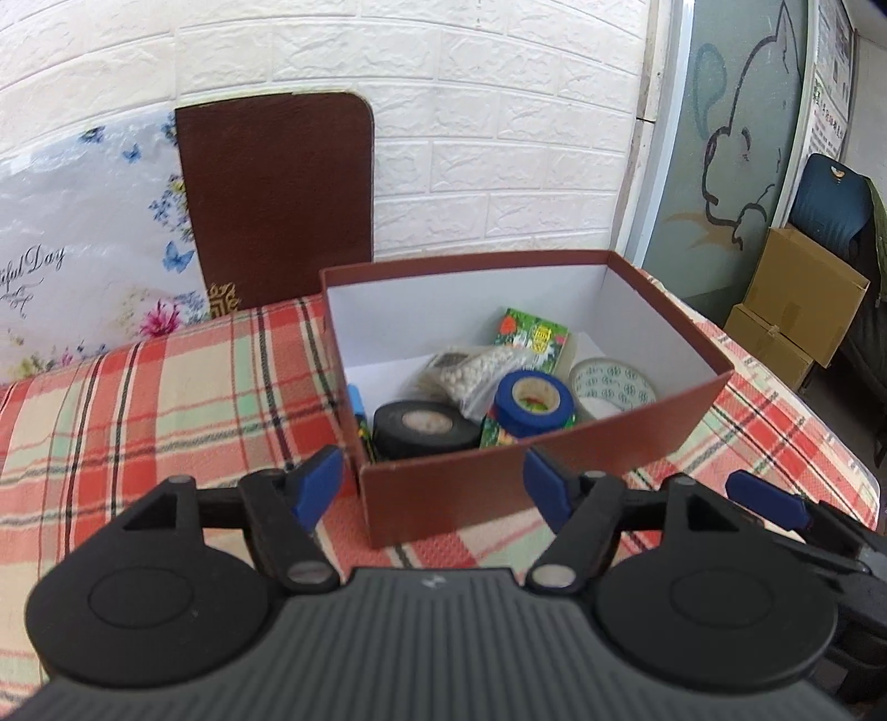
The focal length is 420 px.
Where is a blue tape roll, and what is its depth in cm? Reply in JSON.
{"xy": [535, 402], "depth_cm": 28.6}
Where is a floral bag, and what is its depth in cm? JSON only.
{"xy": [83, 250], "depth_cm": 30.6}
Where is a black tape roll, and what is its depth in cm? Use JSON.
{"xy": [424, 430], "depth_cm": 27.8}
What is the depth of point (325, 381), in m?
0.36
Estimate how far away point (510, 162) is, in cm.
52.2
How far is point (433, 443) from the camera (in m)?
0.26
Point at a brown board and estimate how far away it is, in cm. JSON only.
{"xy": [278, 194], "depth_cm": 39.0}
